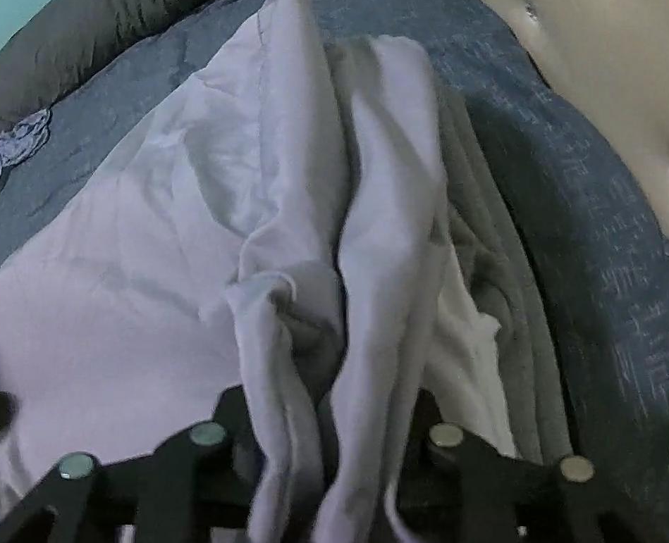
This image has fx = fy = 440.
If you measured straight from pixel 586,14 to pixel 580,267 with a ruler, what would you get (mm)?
155 mm

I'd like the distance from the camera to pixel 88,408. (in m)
0.128 m

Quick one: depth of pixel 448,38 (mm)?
350 mm

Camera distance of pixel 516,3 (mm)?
287 mm

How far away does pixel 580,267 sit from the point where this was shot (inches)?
8.5 in

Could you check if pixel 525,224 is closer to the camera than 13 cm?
no

